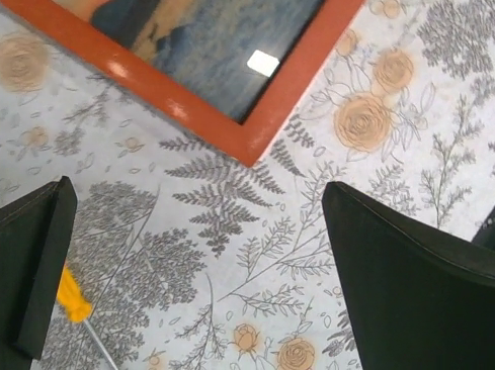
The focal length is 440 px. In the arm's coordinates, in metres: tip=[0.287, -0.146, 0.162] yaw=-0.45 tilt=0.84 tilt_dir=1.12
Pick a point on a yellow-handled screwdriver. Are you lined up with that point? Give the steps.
Yellow-handled screwdriver: at (70, 298)
Going straight down, the gripper lands at: (200, 150)
Gap right in the picture ≈ -0.087 m
Gap up in the picture ≈ -0.100 m
Picture right, in the arm's axes = (cos(yaw), sin(yaw)) = (cos(-0.45), sin(-0.45)) = (0.900, -0.435)
Picture up, in the arm's axes = (-sin(yaw), cos(yaw)) = (0.435, 0.900)
Move = gap right * picture right + gap up * picture up = -0.087 * (0.900, -0.435) + (-0.100) * (0.435, 0.900) = (-0.122, -0.052) m
Goal = tip + move = (0.287, -0.146) + (-0.122, -0.052) = (0.165, -0.198) m
Distance to move = sqrt((-0.122)^2 + (-0.052)^2) = 0.133 m
Lined up (within 0.02 m)? 0.133 >= 0.02, so no
